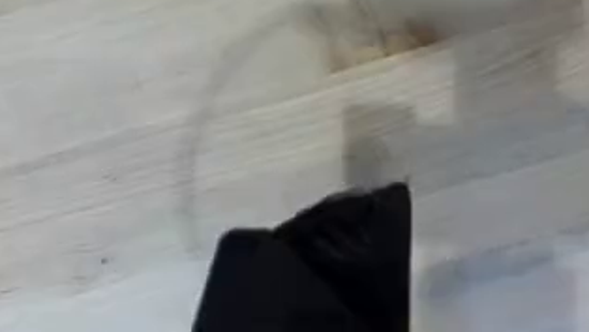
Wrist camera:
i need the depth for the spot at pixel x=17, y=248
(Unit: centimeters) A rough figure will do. About 48 centimetres.
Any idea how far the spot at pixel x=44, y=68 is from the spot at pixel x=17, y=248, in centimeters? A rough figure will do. About 12 centimetres.
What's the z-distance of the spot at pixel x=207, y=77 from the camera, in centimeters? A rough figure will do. About 45 centimetres.
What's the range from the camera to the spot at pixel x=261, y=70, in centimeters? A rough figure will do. About 44 centimetres.
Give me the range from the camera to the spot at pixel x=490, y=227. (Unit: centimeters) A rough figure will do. About 43 centimetres.
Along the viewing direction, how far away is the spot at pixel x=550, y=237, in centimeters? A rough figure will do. About 42 centimetres.
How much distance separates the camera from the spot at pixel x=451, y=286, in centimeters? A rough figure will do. About 44 centimetres.
